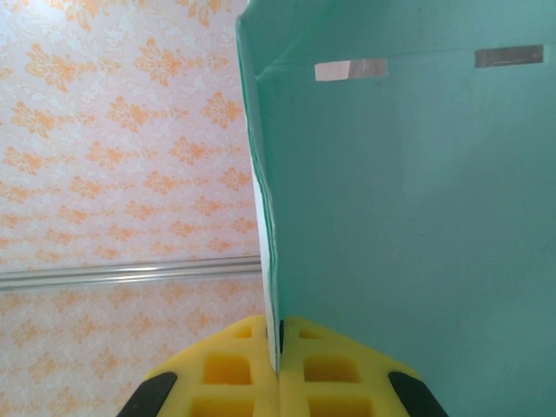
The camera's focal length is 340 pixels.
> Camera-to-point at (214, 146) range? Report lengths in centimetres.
around 50.2 cm
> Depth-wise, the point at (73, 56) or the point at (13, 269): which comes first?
the point at (73, 56)
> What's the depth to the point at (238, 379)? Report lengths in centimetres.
around 7.1 cm
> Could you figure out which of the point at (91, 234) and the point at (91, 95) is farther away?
the point at (91, 234)
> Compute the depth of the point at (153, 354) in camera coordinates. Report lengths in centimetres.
around 69.2 cm
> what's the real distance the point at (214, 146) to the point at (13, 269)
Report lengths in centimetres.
around 62.2 cm
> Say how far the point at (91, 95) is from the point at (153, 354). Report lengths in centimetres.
around 51.9 cm
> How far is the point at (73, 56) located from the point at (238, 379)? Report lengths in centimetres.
around 43.1 cm
